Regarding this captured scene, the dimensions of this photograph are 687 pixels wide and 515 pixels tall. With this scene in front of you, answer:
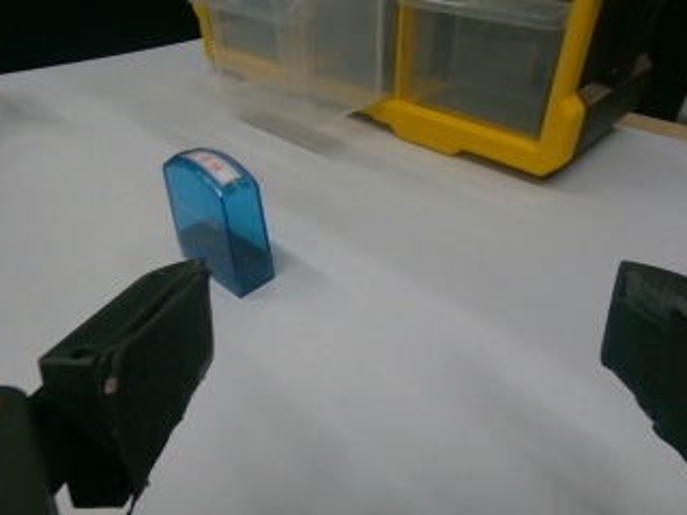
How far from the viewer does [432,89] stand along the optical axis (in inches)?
13.10

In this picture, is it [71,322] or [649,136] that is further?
[649,136]

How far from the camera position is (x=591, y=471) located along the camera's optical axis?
0.485ft

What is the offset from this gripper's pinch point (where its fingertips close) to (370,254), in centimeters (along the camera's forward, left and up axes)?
(13.0, -0.1, 1.0)

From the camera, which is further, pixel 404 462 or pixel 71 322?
pixel 71 322

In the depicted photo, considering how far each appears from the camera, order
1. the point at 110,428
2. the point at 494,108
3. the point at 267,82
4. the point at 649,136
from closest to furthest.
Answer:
the point at 110,428, the point at 494,108, the point at 267,82, the point at 649,136

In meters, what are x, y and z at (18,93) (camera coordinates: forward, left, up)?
(0.451, 0.309, 0.156)

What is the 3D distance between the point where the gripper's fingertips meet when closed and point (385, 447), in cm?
7.2

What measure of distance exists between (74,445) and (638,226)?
0.283 meters

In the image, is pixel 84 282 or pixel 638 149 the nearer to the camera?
pixel 84 282

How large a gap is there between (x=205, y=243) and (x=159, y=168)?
0.138 meters

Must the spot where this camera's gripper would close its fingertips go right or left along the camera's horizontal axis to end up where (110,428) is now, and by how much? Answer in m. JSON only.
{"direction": "left", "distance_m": 0.045}

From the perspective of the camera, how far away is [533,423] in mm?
162

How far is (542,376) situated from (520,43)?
0.660ft

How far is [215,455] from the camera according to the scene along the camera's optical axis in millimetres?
157

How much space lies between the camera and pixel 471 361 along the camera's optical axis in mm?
185

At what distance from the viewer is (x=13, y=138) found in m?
0.369

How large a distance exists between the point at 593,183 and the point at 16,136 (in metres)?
0.429

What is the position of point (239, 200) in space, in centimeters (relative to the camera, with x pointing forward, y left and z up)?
(19.5, 4.3, 2.4)

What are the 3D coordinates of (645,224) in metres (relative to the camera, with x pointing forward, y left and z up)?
(0.258, -0.172, 0.019)

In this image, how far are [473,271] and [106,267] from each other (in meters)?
0.185

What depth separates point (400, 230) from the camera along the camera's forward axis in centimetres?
26.0

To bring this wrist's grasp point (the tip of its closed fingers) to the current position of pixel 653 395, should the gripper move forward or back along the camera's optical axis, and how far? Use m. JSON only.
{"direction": "back", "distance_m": 0.037}

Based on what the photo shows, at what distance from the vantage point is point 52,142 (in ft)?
1.187

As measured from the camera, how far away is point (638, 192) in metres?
0.286

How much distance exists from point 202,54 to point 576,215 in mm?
475

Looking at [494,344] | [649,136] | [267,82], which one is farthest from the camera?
[649,136]
